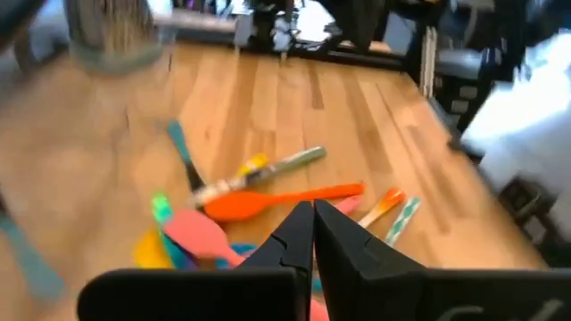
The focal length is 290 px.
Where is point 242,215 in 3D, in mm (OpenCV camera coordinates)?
(-50, 58, 323)

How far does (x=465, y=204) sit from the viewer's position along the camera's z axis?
1.285 feet

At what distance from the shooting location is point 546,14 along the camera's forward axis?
0.608 meters

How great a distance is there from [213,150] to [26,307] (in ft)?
0.801

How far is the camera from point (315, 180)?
1.272 feet

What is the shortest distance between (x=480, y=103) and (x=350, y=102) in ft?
1.368

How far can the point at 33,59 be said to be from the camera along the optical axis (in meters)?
0.488

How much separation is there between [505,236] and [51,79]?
2.343 feet

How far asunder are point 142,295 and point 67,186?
37.3cm

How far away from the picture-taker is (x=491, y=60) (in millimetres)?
711

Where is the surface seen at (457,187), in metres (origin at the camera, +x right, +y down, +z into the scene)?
(0.246, 0.036, 0.416)

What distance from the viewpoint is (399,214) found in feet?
1.173

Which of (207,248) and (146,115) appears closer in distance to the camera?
(207,248)

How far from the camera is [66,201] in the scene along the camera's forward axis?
0.313 m

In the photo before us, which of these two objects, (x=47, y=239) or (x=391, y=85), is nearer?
(x=47, y=239)

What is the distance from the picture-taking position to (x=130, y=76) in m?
0.515
